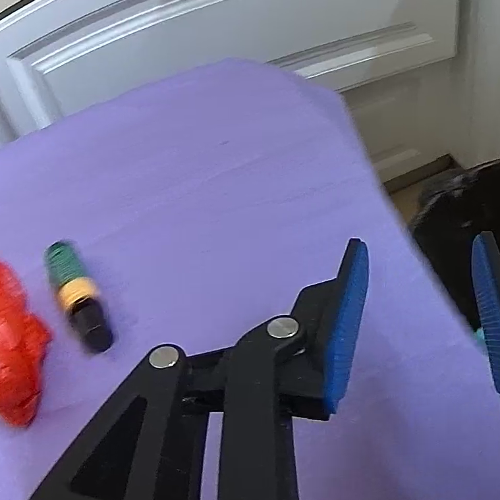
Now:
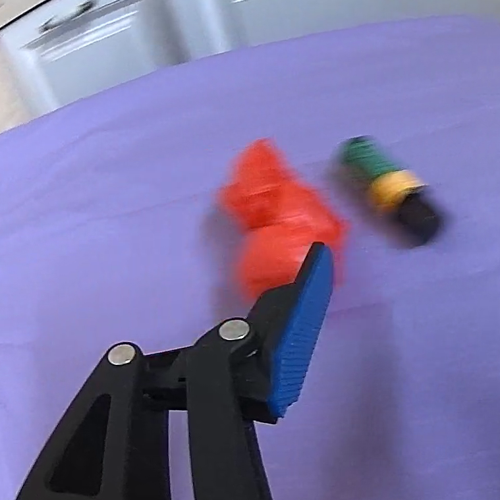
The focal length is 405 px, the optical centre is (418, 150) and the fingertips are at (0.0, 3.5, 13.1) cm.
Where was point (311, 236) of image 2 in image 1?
out of view
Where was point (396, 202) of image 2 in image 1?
[70, 314]
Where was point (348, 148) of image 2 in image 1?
[50, 255]
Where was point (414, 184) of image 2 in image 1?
[81, 295]
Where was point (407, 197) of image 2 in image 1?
[75, 310]
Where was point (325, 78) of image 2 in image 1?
[74, 165]
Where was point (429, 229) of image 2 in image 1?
[100, 338]
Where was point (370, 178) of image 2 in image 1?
[58, 288]
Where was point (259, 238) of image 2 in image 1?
out of view
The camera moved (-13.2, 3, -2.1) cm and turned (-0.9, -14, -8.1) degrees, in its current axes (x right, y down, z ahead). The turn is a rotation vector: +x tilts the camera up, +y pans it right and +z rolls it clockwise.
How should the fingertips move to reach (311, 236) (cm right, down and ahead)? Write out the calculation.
In image 1: out of view, so can't triangulate
Depth by eye: about 15.2 cm
Right of the camera: about -4.2 cm
Down from the camera: about 3.4 cm
Offset = (right, down, depth) - fingertips = (-4.2, 3.4, 15.2) - (0.0, 3.5, 13.1) = (-4.2, -0.1, 2.1) cm
Would closing now pinch that exact spot? no
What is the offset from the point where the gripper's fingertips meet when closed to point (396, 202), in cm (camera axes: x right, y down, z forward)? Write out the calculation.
In image 1: (70, 314)
Lens distortion: too large to triangulate
Depth by eye: about 19.1 cm
Right of the camera = (x - centre x) * depth / focal length = (396 - 418) * 19.1 / 405 = -1.0 cm
Down from the camera = (y - centre y) * depth / focal length = (202 - 150) * 19.1 / 405 = 2.5 cm
Offset = (right, down, depth) - fingertips = (-1.0, 2.5, 19.1) - (0.0, 3.5, 13.1) = (-1.0, -1.0, 6.0) cm
Would closing now pinch that exact spot? no
